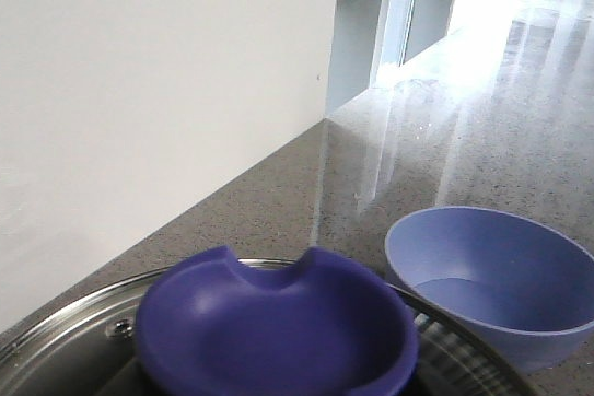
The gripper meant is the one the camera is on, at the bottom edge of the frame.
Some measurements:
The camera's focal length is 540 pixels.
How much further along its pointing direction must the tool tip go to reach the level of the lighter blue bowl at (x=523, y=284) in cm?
about 28.6 cm
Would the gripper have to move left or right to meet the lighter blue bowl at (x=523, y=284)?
right
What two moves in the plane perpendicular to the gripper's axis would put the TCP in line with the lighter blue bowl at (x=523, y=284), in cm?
right 19.3 cm, down 10.9 cm
